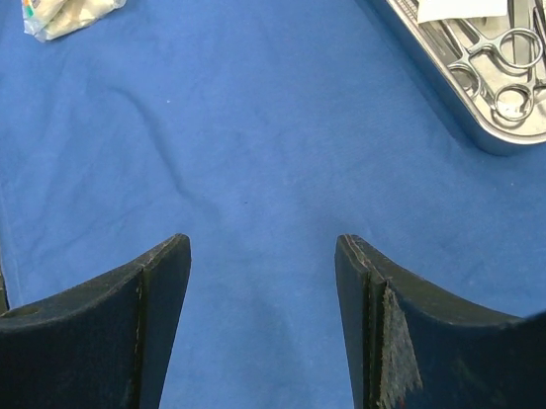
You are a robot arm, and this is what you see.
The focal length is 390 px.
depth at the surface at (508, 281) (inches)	9
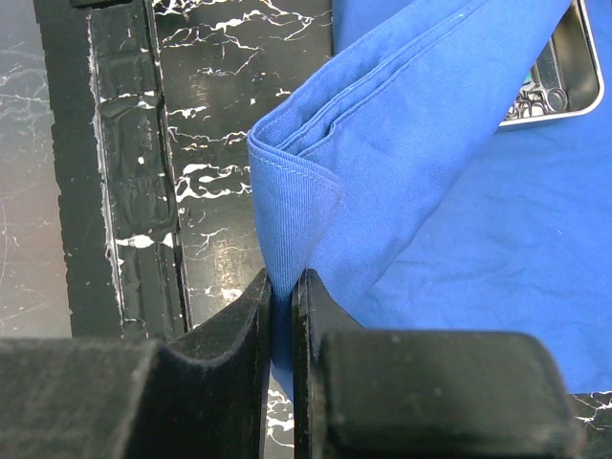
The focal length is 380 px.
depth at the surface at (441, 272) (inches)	15
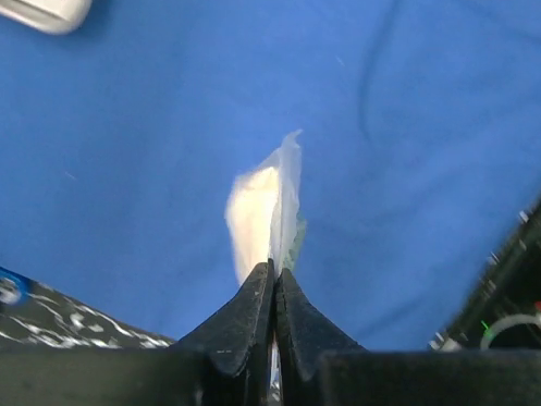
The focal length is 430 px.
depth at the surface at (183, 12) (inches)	13
